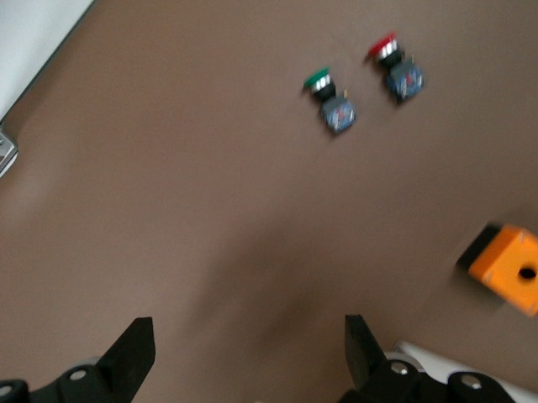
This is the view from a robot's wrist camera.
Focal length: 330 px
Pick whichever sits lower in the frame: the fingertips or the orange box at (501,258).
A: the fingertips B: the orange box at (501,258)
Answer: A: the fingertips
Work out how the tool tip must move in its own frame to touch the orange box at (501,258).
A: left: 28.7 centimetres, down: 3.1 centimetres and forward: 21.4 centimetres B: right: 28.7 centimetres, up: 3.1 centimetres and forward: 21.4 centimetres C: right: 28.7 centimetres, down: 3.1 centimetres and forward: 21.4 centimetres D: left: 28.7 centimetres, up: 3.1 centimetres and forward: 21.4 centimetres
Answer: C: right: 28.7 centimetres, down: 3.1 centimetres and forward: 21.4 centimetres
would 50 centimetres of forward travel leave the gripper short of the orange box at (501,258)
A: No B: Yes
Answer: A: No
